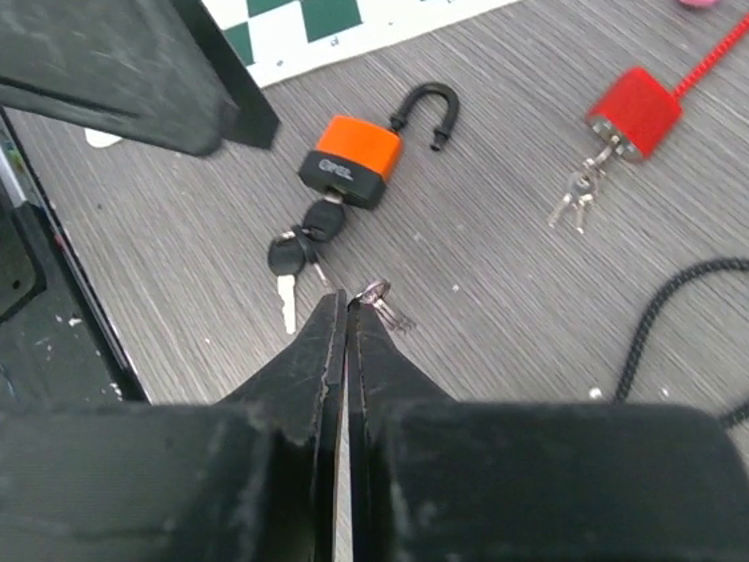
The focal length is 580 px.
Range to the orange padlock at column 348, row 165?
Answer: Approx. 30 centimeters.
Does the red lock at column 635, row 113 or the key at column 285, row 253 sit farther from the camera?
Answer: The key.
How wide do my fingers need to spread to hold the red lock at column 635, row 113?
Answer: Approx. 3 centimeters.
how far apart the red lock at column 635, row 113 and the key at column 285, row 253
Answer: Approx. 19 centimeters.
